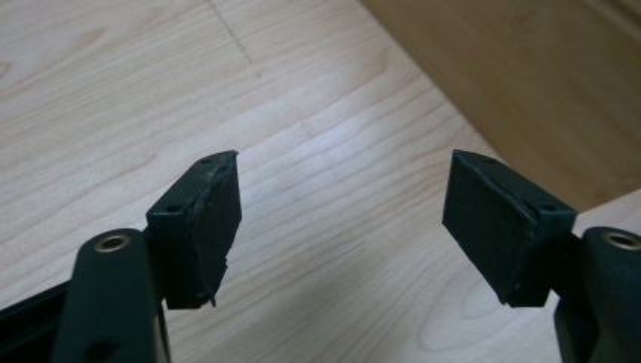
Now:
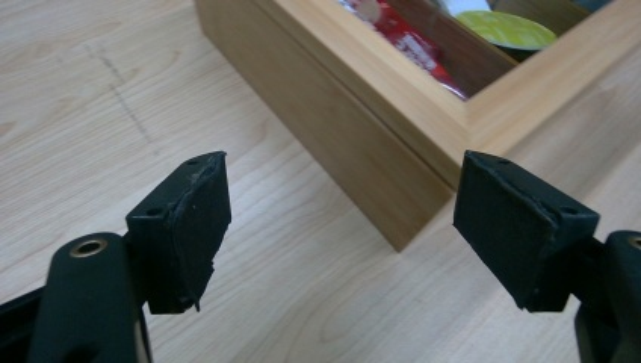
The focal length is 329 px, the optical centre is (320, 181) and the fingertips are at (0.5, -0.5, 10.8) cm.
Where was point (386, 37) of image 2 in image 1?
out of view
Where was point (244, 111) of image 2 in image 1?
[360, 35]
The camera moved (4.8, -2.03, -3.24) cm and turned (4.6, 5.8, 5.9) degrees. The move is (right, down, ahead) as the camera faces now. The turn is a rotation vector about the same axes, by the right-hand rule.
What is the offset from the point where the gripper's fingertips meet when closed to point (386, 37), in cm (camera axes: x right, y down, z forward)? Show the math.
Match in image 1: out of view, so can't triangulate
Estimated depth ≈ 18.2 cm
Right of the camera = (x - centre x) × depth / focal length = (386 - 320) × 18.2 / 329 = 3.7 cm
Down from the camera = (y - centre y) × depth / focal length = (37 - 181) × 18.2 / 329 = -8.0 cm
From the fingertips = (right, down, depth) - fingertips = (3.7, -8.0, 18.2) - (0.5, -0.5, 10.8) = (3.2, -7.5, 7.4) cm
Between the fingers? no
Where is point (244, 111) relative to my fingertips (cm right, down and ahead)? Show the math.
Match in image 1: (360, 35)
Lens distortion: small
With the camera's turn undone = (360, 35) rotated by (-4.6, -5.8, -5.9) degrees = (313, 65)
Parallax in x = 313 - 244 = 69 px
Pixels from centre = 313 - 320 = -7 px
Depth = (focal length × move right - pixels from centre × move ahead) / parallax = (329 × 4.8 - (-7) × (-3.24)) / 69 = (1579.2 - 22.68) / 69 = 1556.52 / 69 = 22.6 cm
Right of the camera = (x - centre x) × depth / focal length = (244 - 320) × 22.6 / 329 = -5.2 cm
Down from the camera = (y - centre y) × depth / focal length = (111 - 181) × 22.6 / 329 = -4.8 cm
From the fingertips = (right, down, depth) - fingertips = (-5.2, -4.8, 22.6) - (0.5, -0.5, 10.8) = (-5.7, -4.3, 11.8) cm
Between the fingers? no
